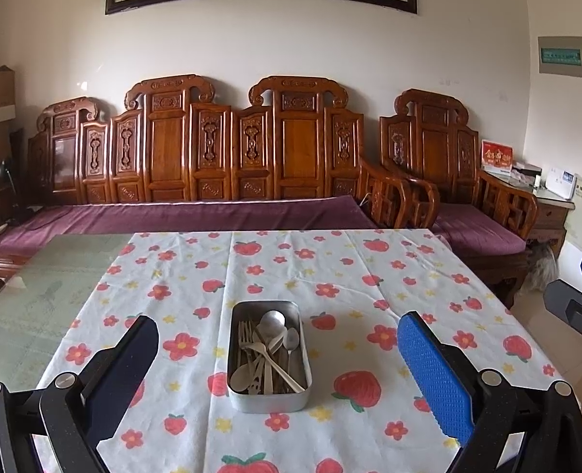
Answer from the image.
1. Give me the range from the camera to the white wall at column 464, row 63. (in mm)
1409 mm.
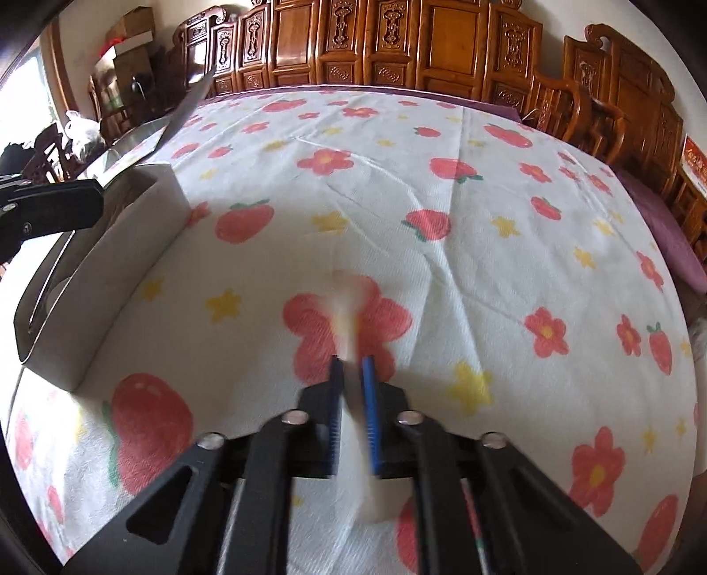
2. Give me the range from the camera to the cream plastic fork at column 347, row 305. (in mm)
151 mm.
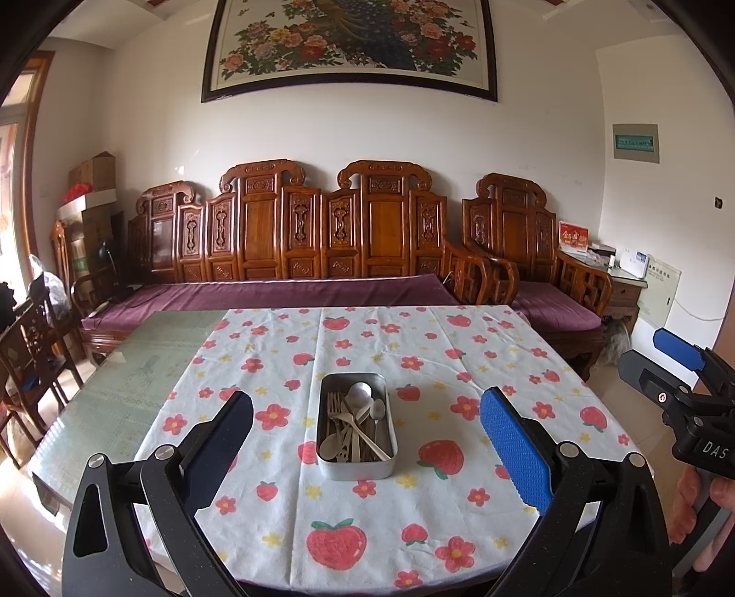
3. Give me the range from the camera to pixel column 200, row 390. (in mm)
539 mm.
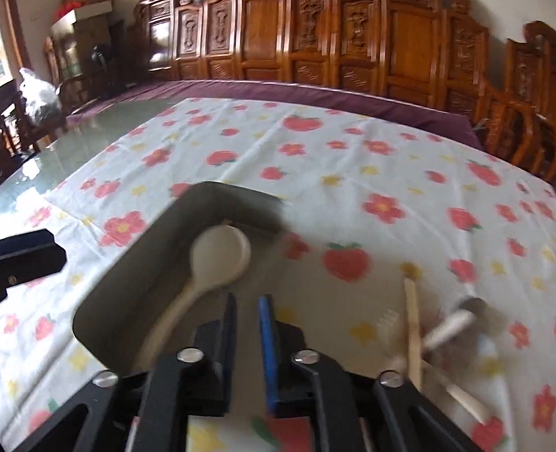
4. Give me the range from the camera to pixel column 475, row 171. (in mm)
412 mm.
